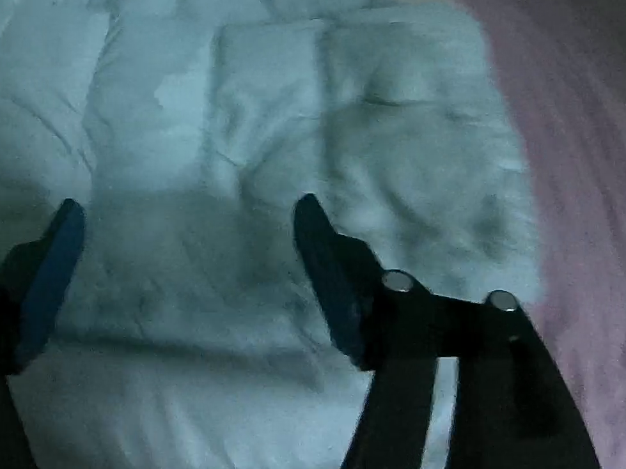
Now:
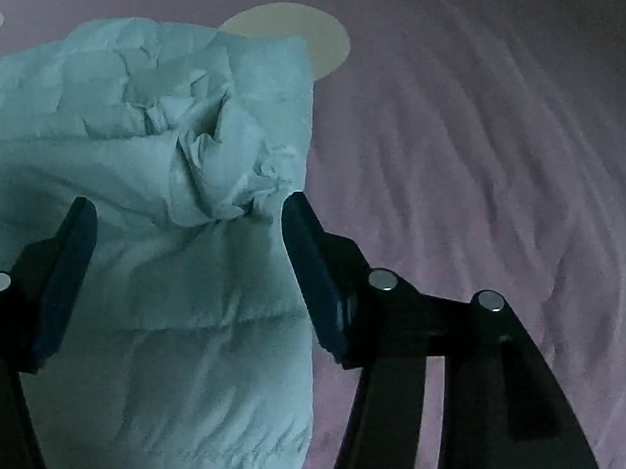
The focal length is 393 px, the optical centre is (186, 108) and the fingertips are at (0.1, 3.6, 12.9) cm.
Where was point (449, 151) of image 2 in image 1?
[584, 159]
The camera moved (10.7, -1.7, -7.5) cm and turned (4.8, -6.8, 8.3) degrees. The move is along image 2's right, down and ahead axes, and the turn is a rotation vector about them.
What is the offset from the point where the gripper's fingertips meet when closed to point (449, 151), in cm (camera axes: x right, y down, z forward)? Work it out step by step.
Same point in image 1: (584, 159)
Lens distortion: too large to triangulate
Estimated depth ≈ 18.1 cm
Right of the camera ≈ 14.5 cm
Down from the camera ≈ 2.4 cm
From the fingertips = (right, down, depth) − fingertips = (14.5, 2.4, 18.1) − (0.1, 3.6, 12.9) = (14.4, -1.2, 5.2) cm
Would the fingertips close on that exact spot? no
